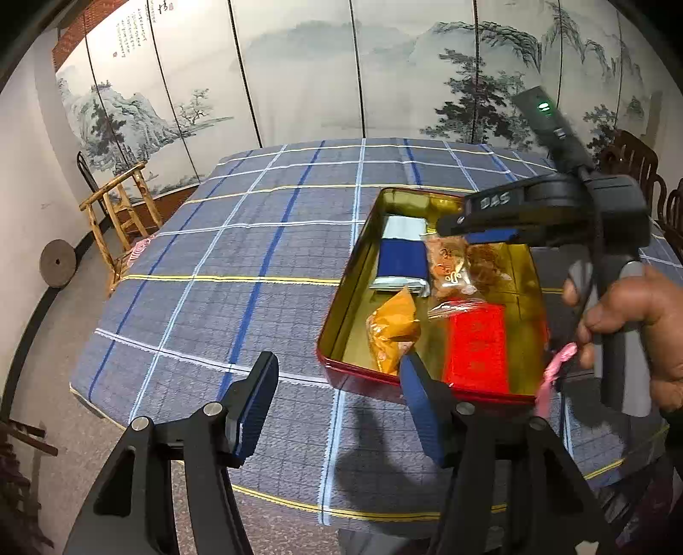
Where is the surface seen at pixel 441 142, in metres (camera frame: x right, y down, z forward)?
(0.255, -0.372, 0.553)

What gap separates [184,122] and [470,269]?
4.973 feet

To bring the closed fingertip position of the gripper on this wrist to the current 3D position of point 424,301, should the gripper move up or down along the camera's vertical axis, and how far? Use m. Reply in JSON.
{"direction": "up", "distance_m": 0.023}

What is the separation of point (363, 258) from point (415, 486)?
21.5 cm

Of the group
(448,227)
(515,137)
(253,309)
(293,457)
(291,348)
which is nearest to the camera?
(293,457)

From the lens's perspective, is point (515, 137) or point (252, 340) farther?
point (515, 137)

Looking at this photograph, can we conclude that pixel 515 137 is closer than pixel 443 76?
No

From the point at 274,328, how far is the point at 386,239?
0.508 ft

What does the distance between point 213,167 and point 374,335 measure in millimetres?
1456

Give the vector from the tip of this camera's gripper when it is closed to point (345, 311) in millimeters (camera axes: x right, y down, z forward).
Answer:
(6, -16, 110)

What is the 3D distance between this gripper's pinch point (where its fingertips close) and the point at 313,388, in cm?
9.1

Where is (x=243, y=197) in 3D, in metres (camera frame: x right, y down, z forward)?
(-0.180, -0.172, 0.443)

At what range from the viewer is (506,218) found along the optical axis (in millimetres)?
135

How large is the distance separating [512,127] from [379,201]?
1.135 metres

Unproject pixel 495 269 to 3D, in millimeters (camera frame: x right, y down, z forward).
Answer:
(165, -22, 244)

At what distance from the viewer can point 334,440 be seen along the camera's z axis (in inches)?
6.91

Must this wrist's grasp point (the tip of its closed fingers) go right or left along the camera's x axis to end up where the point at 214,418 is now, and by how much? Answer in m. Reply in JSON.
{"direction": "left", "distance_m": 0.038}

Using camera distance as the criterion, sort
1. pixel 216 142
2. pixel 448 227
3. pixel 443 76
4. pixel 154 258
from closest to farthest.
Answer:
pixel 448 227
pixel 154 258
pixel 443 76
pixel 216 142

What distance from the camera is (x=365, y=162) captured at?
48.6 centimetres

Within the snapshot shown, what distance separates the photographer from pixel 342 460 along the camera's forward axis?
16.5 centimetres

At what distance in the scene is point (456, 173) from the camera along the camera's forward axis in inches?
17.02

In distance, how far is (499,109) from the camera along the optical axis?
79.6 centimetres

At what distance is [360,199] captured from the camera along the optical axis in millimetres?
386

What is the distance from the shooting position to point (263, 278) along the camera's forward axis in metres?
0.295

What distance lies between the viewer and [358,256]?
0.246m

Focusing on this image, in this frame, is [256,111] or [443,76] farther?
[256,111]

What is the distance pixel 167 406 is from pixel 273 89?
1.209 meters
